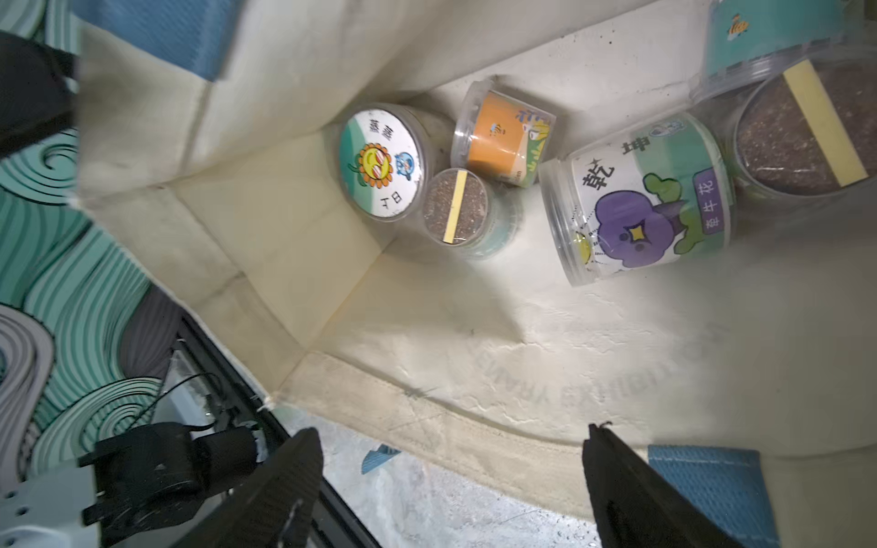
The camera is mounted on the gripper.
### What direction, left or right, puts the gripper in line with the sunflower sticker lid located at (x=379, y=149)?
left

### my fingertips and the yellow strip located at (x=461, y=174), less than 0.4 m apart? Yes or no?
yes

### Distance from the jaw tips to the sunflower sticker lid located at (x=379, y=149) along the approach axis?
0.183 m

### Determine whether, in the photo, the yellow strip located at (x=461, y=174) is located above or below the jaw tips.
above

